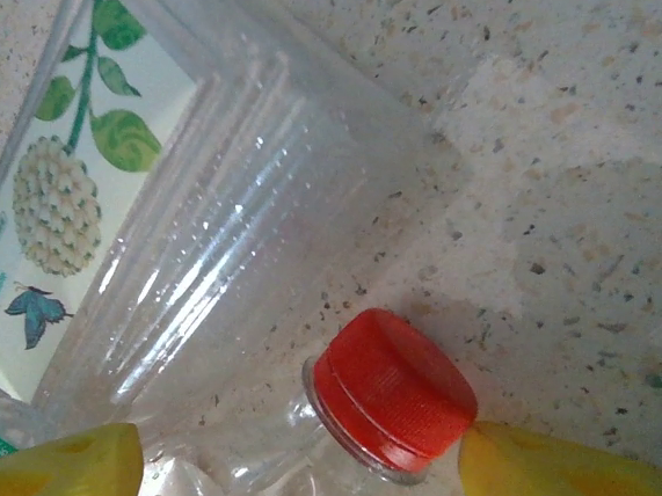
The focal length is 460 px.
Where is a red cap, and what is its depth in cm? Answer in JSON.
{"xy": [390, 388], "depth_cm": 8.3}
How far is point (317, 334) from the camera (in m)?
0.117
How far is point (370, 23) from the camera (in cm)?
10.2
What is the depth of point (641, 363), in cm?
8.3
